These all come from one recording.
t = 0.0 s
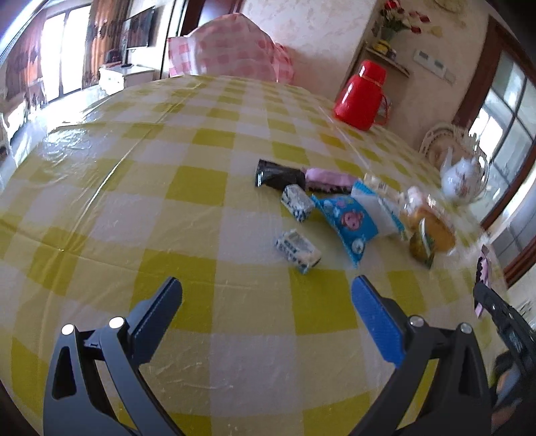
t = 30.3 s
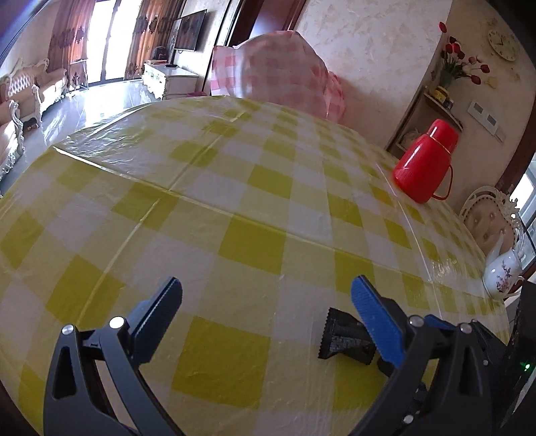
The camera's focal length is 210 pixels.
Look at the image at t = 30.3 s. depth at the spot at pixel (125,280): 0.124 meters.
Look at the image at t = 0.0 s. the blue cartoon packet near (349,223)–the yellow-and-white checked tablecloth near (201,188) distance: 0.148 meters.
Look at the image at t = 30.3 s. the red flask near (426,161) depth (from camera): 0.401 meters.
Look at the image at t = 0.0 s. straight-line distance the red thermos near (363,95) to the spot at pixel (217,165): 0.546 meters.
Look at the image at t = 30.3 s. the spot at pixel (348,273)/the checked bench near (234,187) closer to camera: The spot at pixel (348,273).
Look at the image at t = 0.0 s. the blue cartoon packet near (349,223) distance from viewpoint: 0.183 meters.
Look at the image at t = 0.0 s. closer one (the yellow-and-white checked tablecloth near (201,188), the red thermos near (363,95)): The yellow-and-white checked tablecloth.
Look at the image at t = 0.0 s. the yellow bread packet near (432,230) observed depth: 0.241 meters.
